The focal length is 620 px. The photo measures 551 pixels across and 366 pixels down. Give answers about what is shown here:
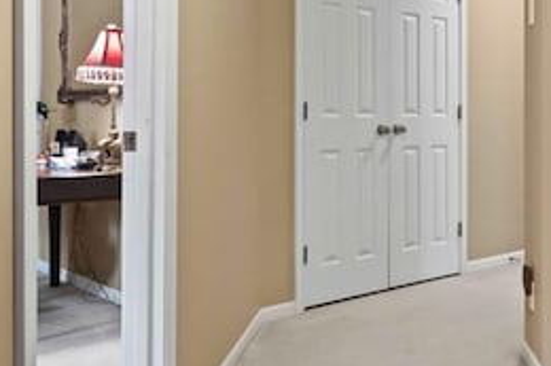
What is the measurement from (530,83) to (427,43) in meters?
1.31

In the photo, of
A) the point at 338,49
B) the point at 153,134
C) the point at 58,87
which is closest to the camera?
the point at 153,134

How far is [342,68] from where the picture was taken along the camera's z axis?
327cm

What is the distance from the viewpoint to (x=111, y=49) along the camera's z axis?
3421mm

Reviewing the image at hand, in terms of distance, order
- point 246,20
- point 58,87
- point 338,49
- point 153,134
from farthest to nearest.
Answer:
1. point 58,87
2. point 338,49
3. point 246,20
4. point 153,134

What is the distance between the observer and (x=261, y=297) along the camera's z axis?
312 cm

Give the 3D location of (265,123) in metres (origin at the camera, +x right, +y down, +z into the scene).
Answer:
(-0.03, -0.30, 3.07)

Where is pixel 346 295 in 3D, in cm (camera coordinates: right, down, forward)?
(40, 59, 342)

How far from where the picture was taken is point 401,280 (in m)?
3.59

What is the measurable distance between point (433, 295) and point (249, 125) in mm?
1441

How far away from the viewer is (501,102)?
3864mm

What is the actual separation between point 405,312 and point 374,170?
78 centimetres

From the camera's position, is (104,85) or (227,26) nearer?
(227,26)

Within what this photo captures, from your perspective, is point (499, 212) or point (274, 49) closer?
point (274, 49)

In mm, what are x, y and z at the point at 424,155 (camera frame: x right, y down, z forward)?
(896, -166, 3605)

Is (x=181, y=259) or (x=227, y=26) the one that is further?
(x=227, y=26)

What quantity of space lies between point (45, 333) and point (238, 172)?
4.03ft

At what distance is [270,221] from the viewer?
3.15 metres

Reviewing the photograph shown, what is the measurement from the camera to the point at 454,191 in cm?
374

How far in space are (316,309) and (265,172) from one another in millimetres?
771

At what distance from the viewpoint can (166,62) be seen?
5.88 feet

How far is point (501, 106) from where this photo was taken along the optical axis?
3.86m

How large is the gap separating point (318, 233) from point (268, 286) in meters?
0.38
